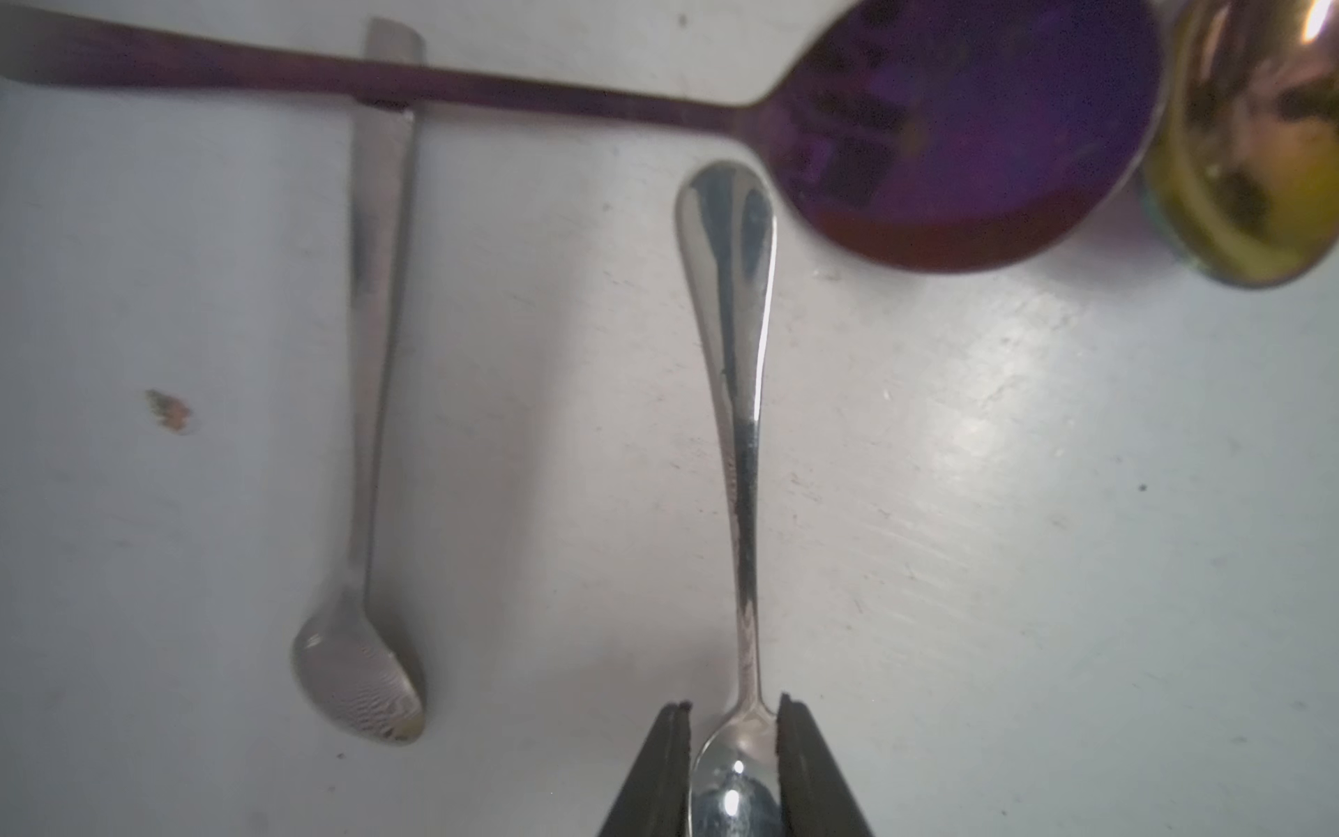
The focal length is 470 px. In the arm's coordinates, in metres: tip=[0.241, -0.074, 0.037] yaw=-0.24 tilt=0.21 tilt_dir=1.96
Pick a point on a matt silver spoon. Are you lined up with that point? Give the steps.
Matt silver spoon: pixel (374, 360)
Going straight down, the gripper lands at: (724, 633)
Offset right in the picture ≈ -0.079 m
Offset up in the picture ≈ 0.064 m
Picture right, in the arm's axes = (cos(yaw), sin(yaw)) = (cos(-0.24), sin(-0.24)) = (0.971, -0.238)
Picture up, in the arm's axes = (-sin(yaw), cos(yaw)) = (0.238, 0.971)
Move = offset right × picture right + offset up × picture up = -0.079 × (0.971, -0.238) + 0.064 × (0.238, 0.971) = (-0.061, 0.081) m
Goal = tip + move = (0.241, -0.074) + (-0.061, 0.081) = (0.180, 0.007) m
Distance to move = √((-0.061)² + 0.081²) = 0.101 m
Lined up (within 0.02 m)? 0.101 ≥ 0.02, so no
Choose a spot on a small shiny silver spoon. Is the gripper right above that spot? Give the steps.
Small shiny silver spoon: pixel (733, 360)
Going straight down, the gripper lands at: (724, 633)
Offset right in the picture ≈ 0.002 m
Offset up in the picture ≈ 0.064 m
Picture right, in the arm's axes = (cos(yaw), sin(yaw)) = (cos(-0.24), sin(-0.24)) = (0.971, -0.238)
Picture up, in the arm's axes = (-sin(yaw), cos(yaw)) = (0.238, 0.971)
Move = offset right × picture right + offset up × picture up = 0.002 × (0.971, -0.238) + 0.064 × (0.238, 0.971) = (0.017, 0.062) m
Goal = tip + move = (0.241, -0.074) + (0.017, 0.062) = (0.258, -0.012) m
Distance to move = √(0.017² + 0.062²) = 0.064 m
Lined up (within 0.02 m)? 0.064 ≥ 0.02, so no
